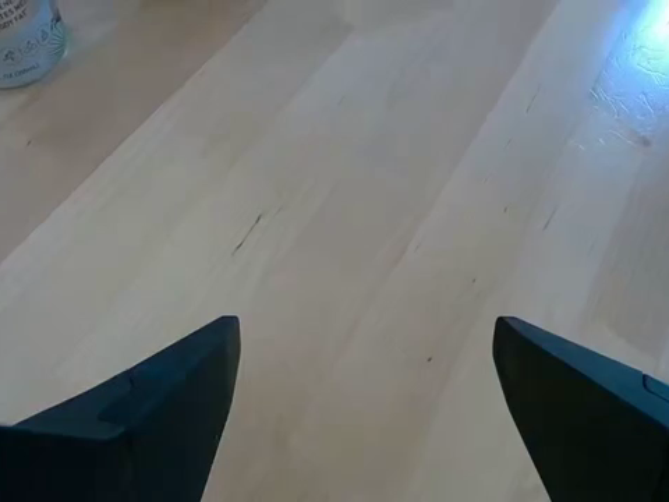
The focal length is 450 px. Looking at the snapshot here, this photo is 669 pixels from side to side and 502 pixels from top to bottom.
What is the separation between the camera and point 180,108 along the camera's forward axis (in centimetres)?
22.3

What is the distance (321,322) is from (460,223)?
91 millimetres

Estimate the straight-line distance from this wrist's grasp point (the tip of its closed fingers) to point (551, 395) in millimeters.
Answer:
42

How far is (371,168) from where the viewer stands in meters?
0.235

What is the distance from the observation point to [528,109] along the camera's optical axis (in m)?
0.270

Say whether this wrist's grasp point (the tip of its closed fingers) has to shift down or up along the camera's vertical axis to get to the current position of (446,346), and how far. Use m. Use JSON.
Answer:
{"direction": "down", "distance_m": 0.025}

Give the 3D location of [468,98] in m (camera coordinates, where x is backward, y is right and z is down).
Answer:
(-0.263, 0.078, -0.088)

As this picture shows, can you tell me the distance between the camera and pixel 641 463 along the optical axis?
0.207ft

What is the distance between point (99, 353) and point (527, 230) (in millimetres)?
215

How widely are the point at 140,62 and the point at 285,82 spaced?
2.92 inches

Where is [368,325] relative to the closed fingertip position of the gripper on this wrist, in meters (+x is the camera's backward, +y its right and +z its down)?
(-0.098, 0.008, 0.014)

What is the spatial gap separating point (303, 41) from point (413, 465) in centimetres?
22.3

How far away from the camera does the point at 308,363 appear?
0.196 metres

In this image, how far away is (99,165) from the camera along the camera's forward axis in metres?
0.205

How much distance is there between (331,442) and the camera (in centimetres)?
18.8

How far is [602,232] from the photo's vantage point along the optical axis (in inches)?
9.94

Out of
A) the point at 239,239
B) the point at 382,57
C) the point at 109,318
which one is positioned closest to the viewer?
the point at 109,318

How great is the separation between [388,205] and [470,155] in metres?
0.060

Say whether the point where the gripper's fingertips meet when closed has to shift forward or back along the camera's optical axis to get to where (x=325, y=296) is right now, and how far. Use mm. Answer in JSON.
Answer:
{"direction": "forward", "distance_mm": 98}

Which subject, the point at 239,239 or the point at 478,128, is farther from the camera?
the point at 478,128

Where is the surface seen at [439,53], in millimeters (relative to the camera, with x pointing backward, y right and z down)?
(-270, 62, -117)

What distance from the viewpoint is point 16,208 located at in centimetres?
19.1

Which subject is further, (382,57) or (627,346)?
(382,57)

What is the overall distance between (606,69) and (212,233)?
27.2 centimetres

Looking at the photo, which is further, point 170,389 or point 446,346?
point 446,346

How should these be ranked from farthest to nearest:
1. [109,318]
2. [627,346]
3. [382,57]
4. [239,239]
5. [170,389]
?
1. [382,57]
2. [627,346]
3. [239,239]
4. [109,318]
5. [170,389]

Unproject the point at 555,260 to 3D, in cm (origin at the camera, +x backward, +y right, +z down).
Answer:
(-24.0, 11.7, 0.5)
